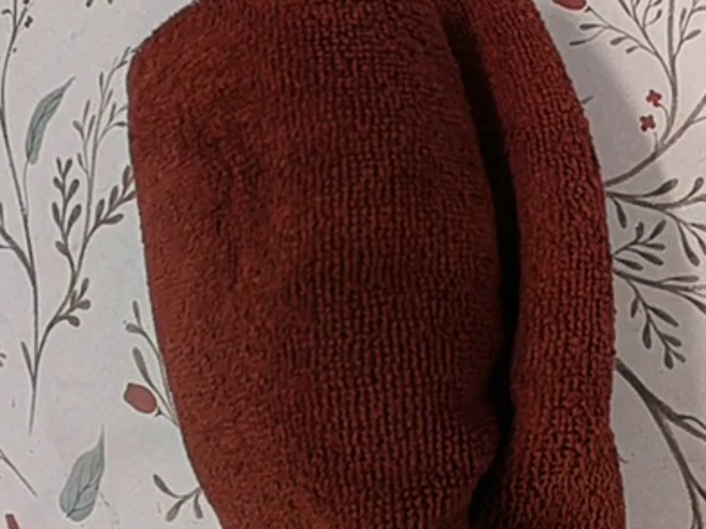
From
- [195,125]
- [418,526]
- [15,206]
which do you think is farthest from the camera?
[15,206]

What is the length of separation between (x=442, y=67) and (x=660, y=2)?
7.5 centimetres

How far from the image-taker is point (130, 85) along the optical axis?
11.3 centimetres

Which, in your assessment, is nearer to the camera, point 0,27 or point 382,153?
point 382,153

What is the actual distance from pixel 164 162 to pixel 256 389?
0.141 feet

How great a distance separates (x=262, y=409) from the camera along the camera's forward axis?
84mm

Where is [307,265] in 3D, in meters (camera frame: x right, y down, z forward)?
(-0.006, 0.000, 0.084)

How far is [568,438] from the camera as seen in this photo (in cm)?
8.4

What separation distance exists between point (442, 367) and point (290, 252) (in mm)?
26

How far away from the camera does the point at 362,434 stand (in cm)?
7.8

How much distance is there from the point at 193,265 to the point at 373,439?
0.04 metres

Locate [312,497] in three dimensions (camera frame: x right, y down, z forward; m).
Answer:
(-0.006, 0.031, 0.079)

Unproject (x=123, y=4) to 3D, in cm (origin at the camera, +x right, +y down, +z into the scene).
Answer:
(-7.2, -7.9, 16.8)

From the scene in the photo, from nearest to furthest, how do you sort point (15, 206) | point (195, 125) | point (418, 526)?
point (418, 526)
point (195, 125)
point (15, 206)

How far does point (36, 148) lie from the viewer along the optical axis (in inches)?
6.72

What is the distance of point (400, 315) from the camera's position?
0.268 feet

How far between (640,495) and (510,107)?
8.9 cm

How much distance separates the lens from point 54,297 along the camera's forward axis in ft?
0.53

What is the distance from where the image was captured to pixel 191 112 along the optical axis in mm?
97

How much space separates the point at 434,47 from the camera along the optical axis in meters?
0.10

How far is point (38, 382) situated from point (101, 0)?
117mm

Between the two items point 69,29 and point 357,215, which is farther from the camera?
point 69,29

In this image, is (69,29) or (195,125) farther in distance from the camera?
(69,29)
